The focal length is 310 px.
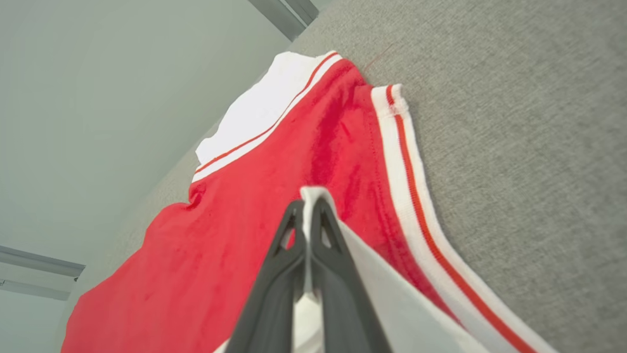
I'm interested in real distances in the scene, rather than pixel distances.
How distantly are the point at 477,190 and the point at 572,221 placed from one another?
31 mm

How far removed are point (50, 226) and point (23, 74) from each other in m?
0.459

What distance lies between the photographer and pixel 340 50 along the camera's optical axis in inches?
9.05

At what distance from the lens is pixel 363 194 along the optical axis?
0.153 meters

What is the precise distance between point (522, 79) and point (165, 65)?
23.49 inches

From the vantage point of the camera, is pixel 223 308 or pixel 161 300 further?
pixel 161 300

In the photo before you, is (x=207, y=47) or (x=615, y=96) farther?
(x=207, y=47)

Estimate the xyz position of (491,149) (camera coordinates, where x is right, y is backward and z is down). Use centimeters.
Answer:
(7.0, -12.6, -1.1)

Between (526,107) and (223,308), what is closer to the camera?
(526,107)

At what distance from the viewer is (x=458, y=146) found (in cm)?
13.5

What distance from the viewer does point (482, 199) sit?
0.120 metres

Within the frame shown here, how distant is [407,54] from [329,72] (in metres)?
0.047

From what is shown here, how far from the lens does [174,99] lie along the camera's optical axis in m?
0.625

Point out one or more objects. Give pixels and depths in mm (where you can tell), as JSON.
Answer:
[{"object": "pale wall", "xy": [50, 82], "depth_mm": 540}, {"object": "white sleeve", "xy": [385, 294]}, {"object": "striped neckline", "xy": [411, 166], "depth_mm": 143}]

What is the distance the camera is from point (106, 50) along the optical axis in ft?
1.735

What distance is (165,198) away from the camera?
349 mm

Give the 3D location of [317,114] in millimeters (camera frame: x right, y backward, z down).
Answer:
(2, -186, -37)

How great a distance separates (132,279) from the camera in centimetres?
29.9
